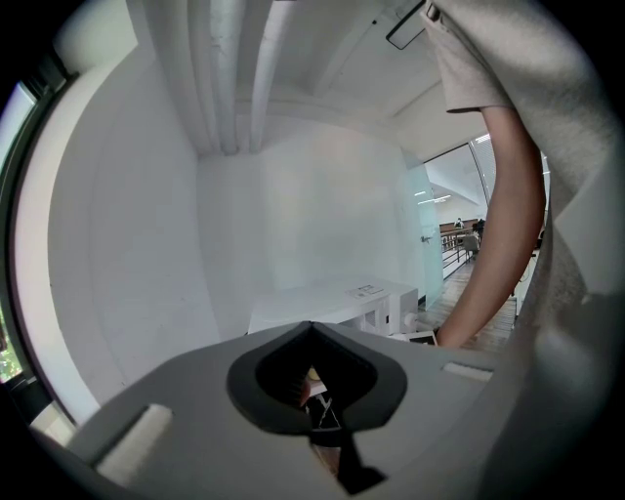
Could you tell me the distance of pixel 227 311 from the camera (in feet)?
3.17

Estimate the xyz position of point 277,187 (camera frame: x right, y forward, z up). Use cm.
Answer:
(-27.8, 110.8, 49.1)

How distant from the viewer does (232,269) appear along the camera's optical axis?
0.99m

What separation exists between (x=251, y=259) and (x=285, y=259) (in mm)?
257

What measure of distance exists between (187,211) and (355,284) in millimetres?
1052

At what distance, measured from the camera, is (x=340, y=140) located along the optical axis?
4.363 ft

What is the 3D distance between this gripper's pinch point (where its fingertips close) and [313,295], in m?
0.34

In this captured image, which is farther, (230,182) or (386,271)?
(386,271)

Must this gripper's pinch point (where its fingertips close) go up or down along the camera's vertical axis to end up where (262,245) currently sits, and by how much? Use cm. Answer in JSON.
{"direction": "up", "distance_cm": 8.2}

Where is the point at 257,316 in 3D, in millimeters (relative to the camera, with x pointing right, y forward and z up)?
(-133, 324, -163)

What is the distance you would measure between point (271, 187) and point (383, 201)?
1169 mm

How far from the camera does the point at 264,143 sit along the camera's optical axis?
1069mm

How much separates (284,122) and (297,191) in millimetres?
745

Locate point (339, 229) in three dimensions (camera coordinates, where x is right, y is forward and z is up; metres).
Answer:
(0.236, 1.280, 0.181)

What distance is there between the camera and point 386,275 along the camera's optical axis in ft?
4.82

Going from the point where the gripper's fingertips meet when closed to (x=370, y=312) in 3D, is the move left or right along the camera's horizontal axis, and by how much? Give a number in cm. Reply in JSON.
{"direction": "right", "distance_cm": 14.7}

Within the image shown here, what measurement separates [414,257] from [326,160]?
1.56m

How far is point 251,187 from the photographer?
1.04 metres

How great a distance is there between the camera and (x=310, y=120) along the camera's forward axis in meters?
1.22

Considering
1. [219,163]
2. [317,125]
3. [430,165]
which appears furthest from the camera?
[430,165]

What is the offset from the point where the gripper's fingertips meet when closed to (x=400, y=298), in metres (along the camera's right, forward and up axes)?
(0.209, 0.211, -0.067)

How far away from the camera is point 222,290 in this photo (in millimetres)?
964

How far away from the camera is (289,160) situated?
114.1 cm

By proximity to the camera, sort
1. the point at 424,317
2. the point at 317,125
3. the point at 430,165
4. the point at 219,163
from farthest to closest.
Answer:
1. the point at 430,165
2. the point at 424,317
3. the point at 317,125
4. the point at 219,163

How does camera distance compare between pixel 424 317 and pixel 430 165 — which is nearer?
pixel 424 317

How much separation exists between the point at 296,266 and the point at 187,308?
2.538ft

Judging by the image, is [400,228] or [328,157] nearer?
[328,157]
